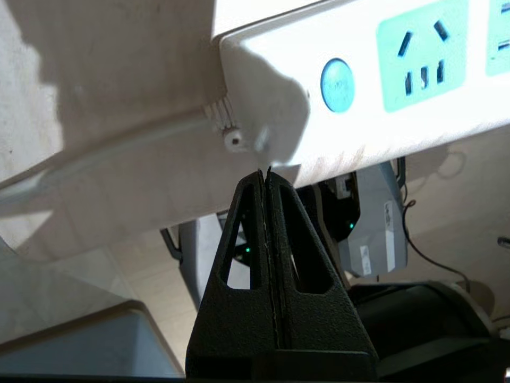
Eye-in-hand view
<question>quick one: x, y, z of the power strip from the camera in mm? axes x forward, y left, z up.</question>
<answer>(128, -53, 44)</answer>
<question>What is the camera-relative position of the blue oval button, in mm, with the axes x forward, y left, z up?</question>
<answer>(128, -39, 40)</answer>
